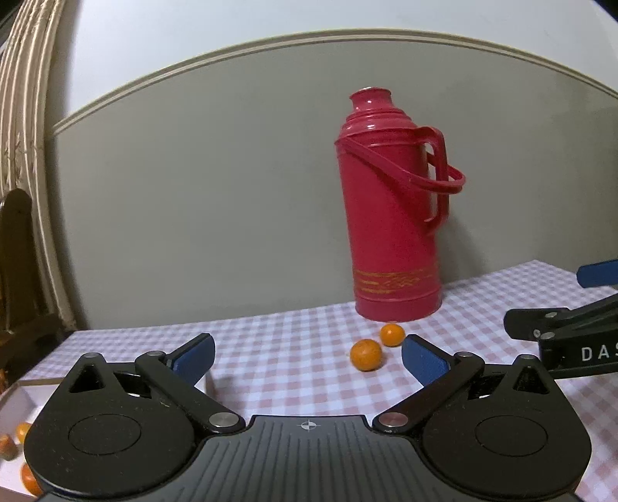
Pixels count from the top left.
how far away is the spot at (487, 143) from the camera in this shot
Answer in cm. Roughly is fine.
about 51 centimeters
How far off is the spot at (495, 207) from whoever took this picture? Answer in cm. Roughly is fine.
about 54 centimeters
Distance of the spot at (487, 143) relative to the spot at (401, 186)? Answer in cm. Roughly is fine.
about 34 centimeters
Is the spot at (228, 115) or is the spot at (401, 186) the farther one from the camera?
the spot at (228, 115)
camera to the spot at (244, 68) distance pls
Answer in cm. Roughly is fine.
about 48 centimeters
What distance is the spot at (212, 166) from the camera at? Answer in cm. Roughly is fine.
about 52 centimeters
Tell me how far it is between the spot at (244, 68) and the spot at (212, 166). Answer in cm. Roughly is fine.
about 22 centimeters
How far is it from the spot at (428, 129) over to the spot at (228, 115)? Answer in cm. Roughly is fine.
about 38 centimeters
